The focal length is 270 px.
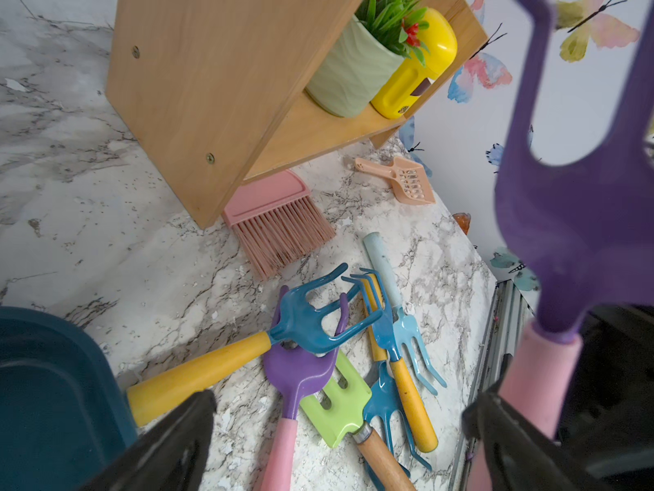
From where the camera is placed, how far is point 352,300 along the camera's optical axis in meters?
0.349

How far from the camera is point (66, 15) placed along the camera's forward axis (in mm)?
291

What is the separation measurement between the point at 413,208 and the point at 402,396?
31.7 cm

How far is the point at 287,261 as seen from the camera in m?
0.308

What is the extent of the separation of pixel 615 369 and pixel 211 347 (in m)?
0.263

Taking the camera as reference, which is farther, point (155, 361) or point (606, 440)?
point (155, 361)

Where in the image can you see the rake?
(605, 221)

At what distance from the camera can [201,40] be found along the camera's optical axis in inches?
7.58

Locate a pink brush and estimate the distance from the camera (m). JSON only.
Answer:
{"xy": [279, 221], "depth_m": 0.326}

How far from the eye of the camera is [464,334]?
45.7cm

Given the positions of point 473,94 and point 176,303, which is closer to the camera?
point 176,303

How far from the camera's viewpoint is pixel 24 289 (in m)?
0.197

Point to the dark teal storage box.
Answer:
[12, 382]

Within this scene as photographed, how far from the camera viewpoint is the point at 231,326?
260mm

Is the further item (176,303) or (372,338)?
(372,338)

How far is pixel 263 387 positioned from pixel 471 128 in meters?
0.578

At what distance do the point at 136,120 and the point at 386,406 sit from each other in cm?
37.5

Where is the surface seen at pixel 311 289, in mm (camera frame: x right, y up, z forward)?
(-15, -46, 302)

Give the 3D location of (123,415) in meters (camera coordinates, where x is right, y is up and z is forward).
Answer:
(-0.102, -0.081, 0.144)

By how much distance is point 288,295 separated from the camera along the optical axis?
0.918 ft
